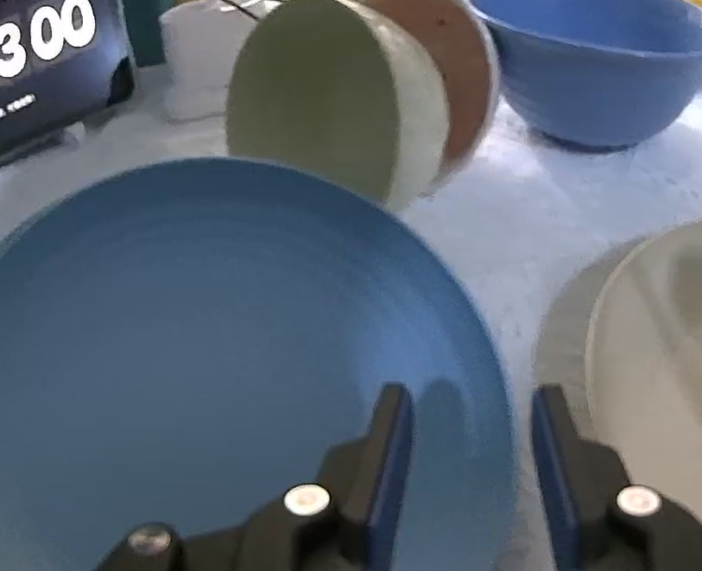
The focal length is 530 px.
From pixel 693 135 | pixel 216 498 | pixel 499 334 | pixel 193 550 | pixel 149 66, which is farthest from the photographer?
pixel 149 66

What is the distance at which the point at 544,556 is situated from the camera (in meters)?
0.144

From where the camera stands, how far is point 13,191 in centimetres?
35.2

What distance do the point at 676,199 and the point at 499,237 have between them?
109mm

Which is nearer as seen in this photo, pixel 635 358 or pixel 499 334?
pixel 635 358

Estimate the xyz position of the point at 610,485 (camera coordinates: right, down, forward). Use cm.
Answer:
(4.1, 3.4, 7.5)

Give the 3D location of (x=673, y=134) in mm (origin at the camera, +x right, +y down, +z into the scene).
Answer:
(211, -103, 295)

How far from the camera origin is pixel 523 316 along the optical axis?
0.213 metres

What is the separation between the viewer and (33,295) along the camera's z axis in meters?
0.166

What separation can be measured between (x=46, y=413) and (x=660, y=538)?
0.598ft

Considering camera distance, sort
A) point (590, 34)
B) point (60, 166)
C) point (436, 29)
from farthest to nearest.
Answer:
point (60, 166), point (590, 34), point (436, 29)

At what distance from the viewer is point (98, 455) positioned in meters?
0.163

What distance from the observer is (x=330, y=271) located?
201 mm

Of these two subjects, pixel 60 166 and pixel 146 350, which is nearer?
pixel 146 350

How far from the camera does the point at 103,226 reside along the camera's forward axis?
0.185 metres

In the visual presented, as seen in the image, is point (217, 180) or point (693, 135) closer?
point (217, 180)

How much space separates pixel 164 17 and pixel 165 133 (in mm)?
107

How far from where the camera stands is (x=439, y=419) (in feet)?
0.566

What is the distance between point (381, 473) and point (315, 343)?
0.110m

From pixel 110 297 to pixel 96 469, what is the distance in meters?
0.062

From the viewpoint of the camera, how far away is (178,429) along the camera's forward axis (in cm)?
17.4

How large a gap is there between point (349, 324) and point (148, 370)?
77 mm

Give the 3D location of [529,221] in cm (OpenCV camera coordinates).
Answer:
(9.0, -3.2, 25.5)
